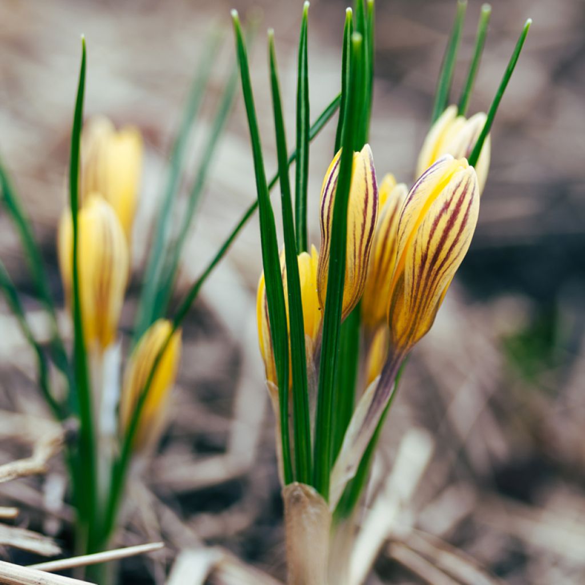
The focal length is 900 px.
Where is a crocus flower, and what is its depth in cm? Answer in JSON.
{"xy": [413, 291], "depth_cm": 14.5}
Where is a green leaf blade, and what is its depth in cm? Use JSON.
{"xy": [79, 328], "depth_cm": 17.0}
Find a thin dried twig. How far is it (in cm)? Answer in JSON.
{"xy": [97, 557], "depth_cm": 16.1}
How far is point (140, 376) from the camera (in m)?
0.179
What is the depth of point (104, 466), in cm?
18.7
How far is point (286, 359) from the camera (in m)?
0.145
